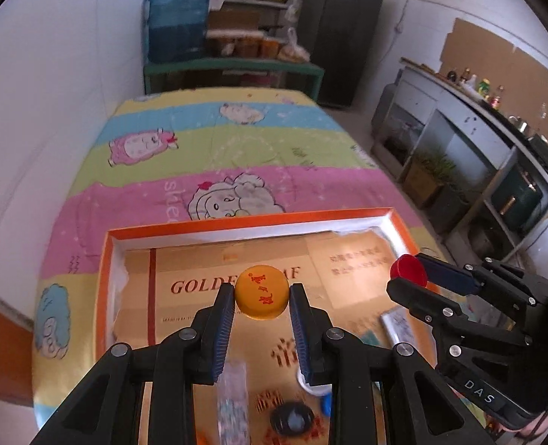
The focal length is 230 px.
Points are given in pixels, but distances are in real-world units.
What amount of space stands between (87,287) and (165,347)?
0.158 metres

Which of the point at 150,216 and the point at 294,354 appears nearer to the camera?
the point at 294,354

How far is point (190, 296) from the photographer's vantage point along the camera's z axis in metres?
0.170

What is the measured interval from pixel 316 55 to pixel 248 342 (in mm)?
2099

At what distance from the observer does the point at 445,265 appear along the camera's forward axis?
130 millimetres

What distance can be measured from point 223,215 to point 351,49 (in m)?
2.182

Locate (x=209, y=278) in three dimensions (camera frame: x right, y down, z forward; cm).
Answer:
(-5.3, 4.7, 18.4)

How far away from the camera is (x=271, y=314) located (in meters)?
0.106

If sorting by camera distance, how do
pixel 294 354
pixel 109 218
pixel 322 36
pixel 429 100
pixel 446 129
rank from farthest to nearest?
pixel 322 36 → pixel 446 129 → pixel 429 100 → pixel 109 218 → pixel 294 354

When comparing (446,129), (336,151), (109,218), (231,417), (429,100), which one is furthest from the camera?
(446,129)

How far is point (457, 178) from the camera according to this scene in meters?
1.013

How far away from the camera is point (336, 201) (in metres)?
0.284

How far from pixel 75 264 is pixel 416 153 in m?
1.512

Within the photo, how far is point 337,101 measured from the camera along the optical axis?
199.6cm

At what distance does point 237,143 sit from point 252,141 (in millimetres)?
25

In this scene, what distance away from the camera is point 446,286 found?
12.8cm

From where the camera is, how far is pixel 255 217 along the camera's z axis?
0.200 metres

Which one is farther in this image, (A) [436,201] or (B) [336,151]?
(A) [436,201]

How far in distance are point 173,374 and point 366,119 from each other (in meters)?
2.423

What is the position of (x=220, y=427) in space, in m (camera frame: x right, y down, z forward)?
(-0.031, 0.124, 0.096)

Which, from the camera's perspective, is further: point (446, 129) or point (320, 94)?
point (320, 94)

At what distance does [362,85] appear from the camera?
6.383ft

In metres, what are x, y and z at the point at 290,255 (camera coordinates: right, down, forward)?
(0.015, 0.031, 0.214)
